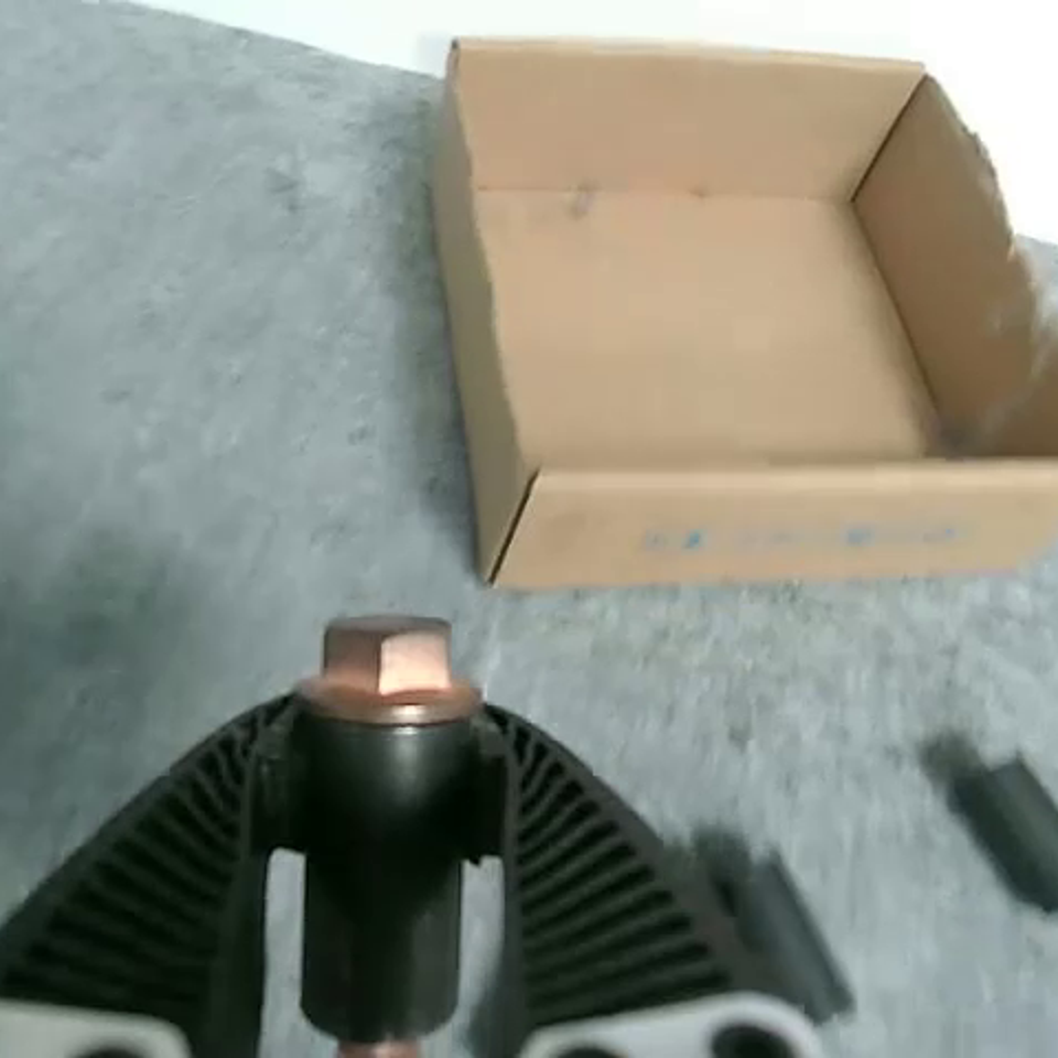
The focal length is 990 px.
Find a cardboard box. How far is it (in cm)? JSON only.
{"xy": [761, 347], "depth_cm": 31.8}
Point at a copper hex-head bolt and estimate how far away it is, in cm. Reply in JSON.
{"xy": [384, 673], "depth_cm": 10.5}
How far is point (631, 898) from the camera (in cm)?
8.9
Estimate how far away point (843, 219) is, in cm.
35.3
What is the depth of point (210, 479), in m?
0.267
